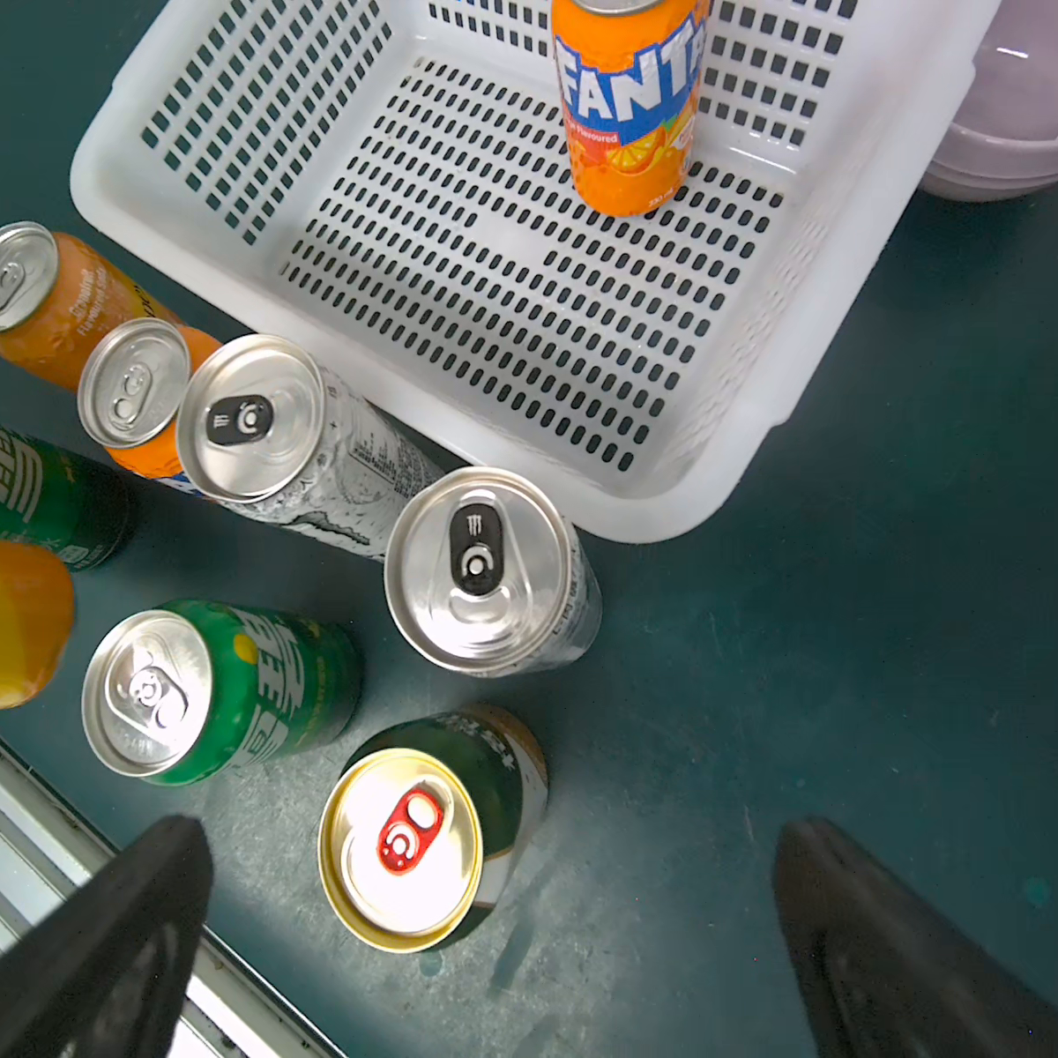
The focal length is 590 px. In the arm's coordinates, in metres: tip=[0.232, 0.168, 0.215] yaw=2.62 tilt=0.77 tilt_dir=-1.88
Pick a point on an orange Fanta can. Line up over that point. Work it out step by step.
Orange Fanta can: at (629, 46)
Going straight down, the gripper lands at: (566, 758)
Gap right in the image ≈ 0.042 m
Gap up in the image ≈ 0.258 m
Image right, in the arm's axes = (cos(yaw), sin(yaw)) = (cos(2.62), sin(2.62)) = (-0.867, 0.498)
Image up, in the arm's axes = (-sin(yaw), cos(yaw)) = (-0.498, -0.867)
Move = gap right × image right + gap up × image up = 0.042 × (-0.867, 0.498) + 0.258 × (-0.498, -0.867) = (-0.165, -0.203) m
Goal = tip + move = (0.232, 0.168) + (-0.165, -0.203) = (0.067, -0.035) m
Distance to move = √((-0.165)² + (-0.203)²) = 0.262 m
Lined up before moving (within 0.02 m)? 0.262 ≥ 0.02, so no
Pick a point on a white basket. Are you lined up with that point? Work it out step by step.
White basket: at (324, 152)
Going straight down, the gripper lands at: (566, 758)
Gap right in the image ≈ -0.139 m
Gap up in the image ≈ 0.334 m
Image right, in the arm's axes = (cos(yaw), sin(yaw)) = (cos(2.62), sin(2.62)) = (-0.867, 0.498)
Image up, in the arm's axes = (-sin(yaw), cos(yaw)) = (-0.498, -0.867)
Move = gap right × image right + gap up × image up = -0.139 × (-0.867, 0.498) + 0.334 × (-0.498, -0.867) = (-0.046, -0.359) m
Goal = tip + move = (0.232, 0.168) + (-0.046, -0.359) = (0.186, -0.191) m
Distance to move = √((-0.046)² + (-0.359)²) = 0.362 m
Lined up (within 0.02 m)? 0.362 ≥ 0.02, so no
